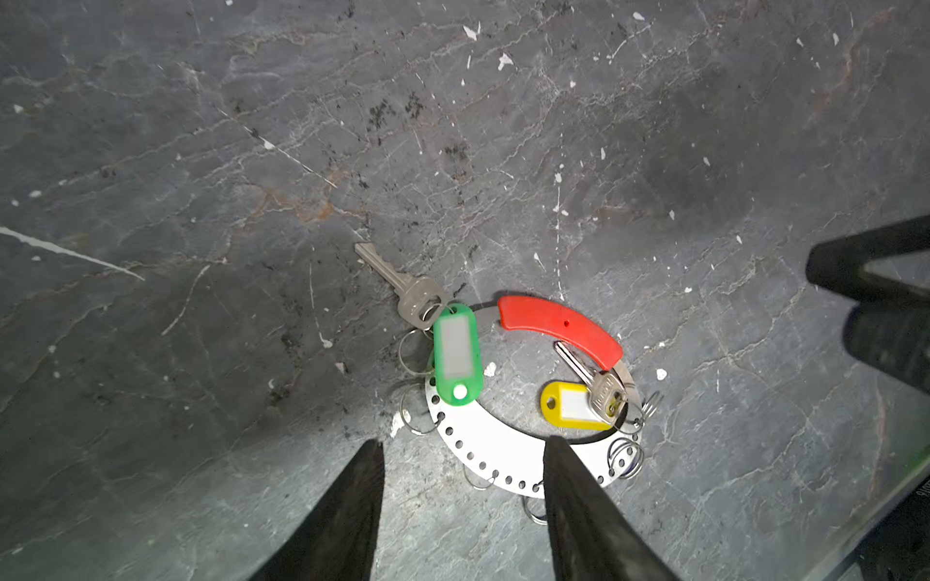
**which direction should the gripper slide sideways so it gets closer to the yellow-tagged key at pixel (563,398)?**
right

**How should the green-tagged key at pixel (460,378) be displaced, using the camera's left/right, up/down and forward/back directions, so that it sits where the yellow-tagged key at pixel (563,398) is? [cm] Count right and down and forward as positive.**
(5.7, 2.0, 3.3)

